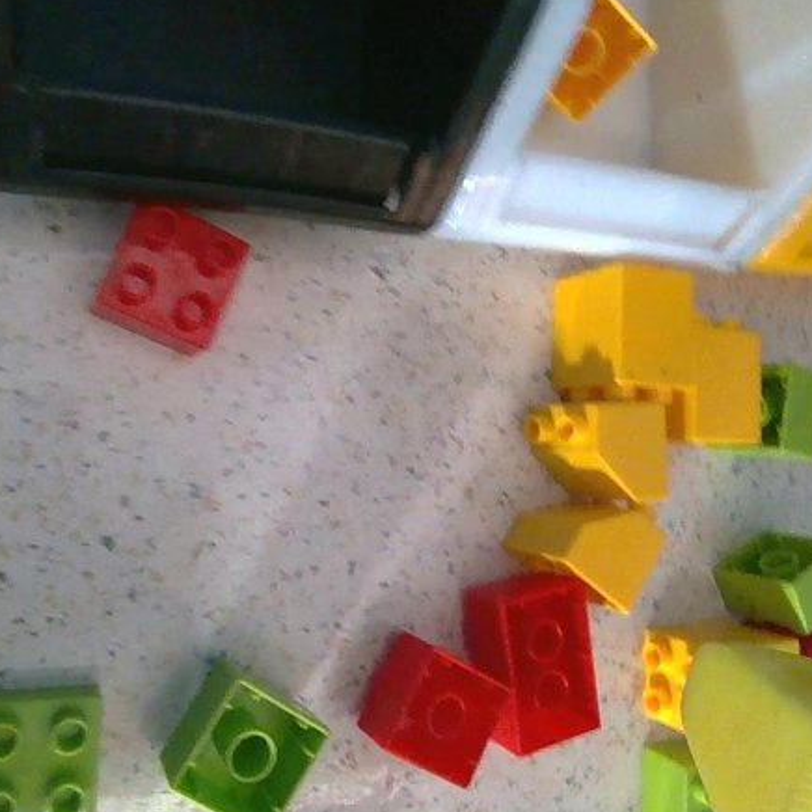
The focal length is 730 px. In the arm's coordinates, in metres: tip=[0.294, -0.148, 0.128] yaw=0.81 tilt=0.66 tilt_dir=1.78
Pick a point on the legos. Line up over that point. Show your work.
Legos: at (535, 650)
Spot straight below the gripper: (156, 557)
Error right in the picture: about 0.111 m
Error up in the picture: about -0.031 m
Picture right, in the arm's axes = (cos(yaw), sin(yaw)) = (cos(0.81), sin(0.81)) = (0.689, 0.724)
Picture up, in the arm's axes = (-sin(yaw), cos(yaw)) = (-0.724, 0.689)
Move = error right * picture right + error up * picture up = 0.111 * (0.689, 0.724) + (-0.031) * (-0.724, 0.689) = (0.099, 0.059) m
New position = tip + move = (0.294, -0.148) + (0.099, 0.059) = (0.393, -0.089) m
Distance to move = sqrt(0.099^2 + 0.059^2) = 0.115 m
Lined up before the move (within 0.02 m)? 0.115 >= 0.02, so no
